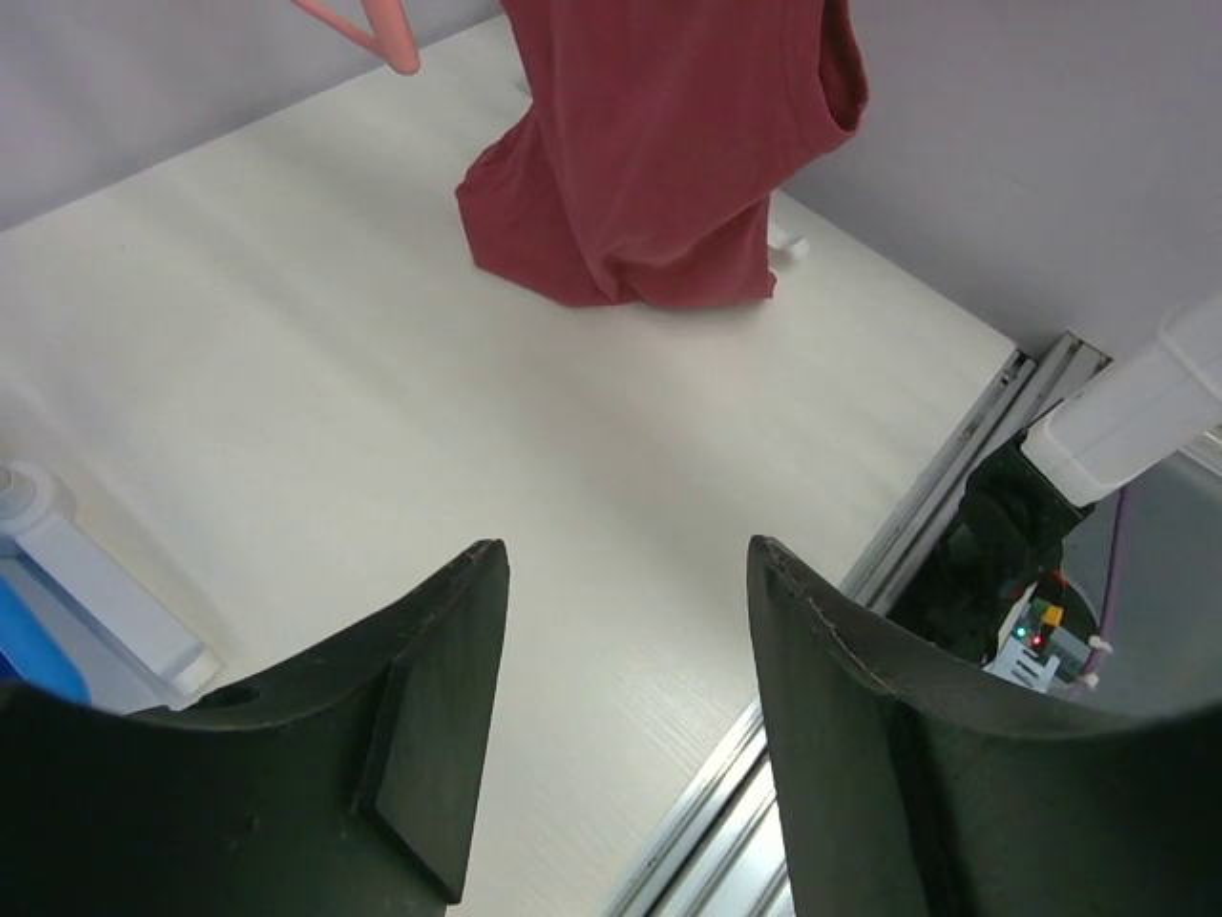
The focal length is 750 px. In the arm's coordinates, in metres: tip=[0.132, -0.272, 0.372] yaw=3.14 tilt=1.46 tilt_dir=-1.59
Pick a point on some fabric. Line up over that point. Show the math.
Fabric: pixel (676, 109)
Where the gripper would land: (543, 820)
Offset right in the image ≈ 0.047 m
Offset up in the image ≈ 0.367 m
Image right, in the arm's axes = (cos(yaw), sin(yaw)) = (cos(3.14), sin(3.14)) = (-1.000, 0.002)
Image up, in the arm's axes = (-sin(yaw), cos(yaw)) = (-0.002, -1.000)
Move = offset right × image right + offset up × image up = 0.047 × (-1.000, 0.002) + 0.367 × (-0.002, -1.000) = (-0.048, -0.367) m
New position = tip + move = (0.132, -0.272) + (-0.048, -0.367) = (0.084, -0.639) m
Distance to move = √((-0.048)² + (-0.367)²) = 0.370 m
Already lined up (within 0.02 m)? 0.370 ≥ 0.02, so no
